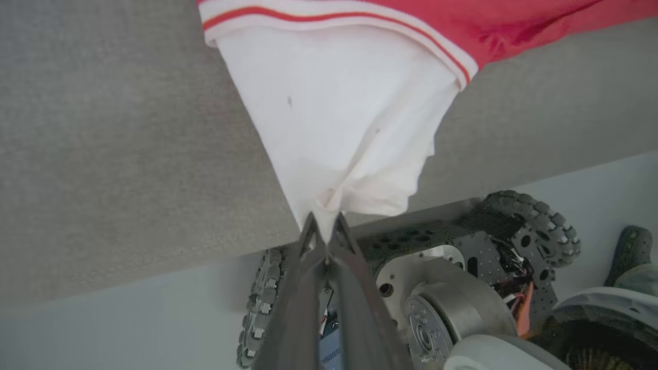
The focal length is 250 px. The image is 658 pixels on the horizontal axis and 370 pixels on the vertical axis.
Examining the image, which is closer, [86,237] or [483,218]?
[86,237]

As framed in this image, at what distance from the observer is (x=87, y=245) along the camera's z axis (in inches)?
6.33

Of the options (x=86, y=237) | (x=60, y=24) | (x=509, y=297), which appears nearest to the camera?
(x=60, y=24)

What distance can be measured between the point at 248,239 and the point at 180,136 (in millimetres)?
86

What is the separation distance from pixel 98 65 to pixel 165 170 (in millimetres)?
66

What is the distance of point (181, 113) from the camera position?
0.15m

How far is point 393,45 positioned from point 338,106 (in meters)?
0.05

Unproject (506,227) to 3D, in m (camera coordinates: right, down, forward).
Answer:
(0.394, 0.116, 0.551)

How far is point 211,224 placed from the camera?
17.7 centimetres

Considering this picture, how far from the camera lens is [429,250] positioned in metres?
0.51

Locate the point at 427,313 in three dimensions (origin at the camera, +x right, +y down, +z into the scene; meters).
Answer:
(0.161, 0.225, 0.406)

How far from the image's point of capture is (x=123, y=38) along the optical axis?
130 mm

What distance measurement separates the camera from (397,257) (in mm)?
477

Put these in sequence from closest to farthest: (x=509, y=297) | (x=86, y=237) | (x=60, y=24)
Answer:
(x=60, y=24)
(x=86, y=237)
(x=509, y=297)

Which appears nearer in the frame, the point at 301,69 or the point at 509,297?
the point at 301,69

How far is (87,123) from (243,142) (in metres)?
0.09

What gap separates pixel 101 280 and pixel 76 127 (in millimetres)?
111

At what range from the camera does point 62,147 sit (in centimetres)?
13.7

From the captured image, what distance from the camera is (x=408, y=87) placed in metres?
0.15

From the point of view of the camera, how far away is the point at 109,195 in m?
0.15

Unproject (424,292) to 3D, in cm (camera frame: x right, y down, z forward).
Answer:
(16.6, 20.2, 43.2)
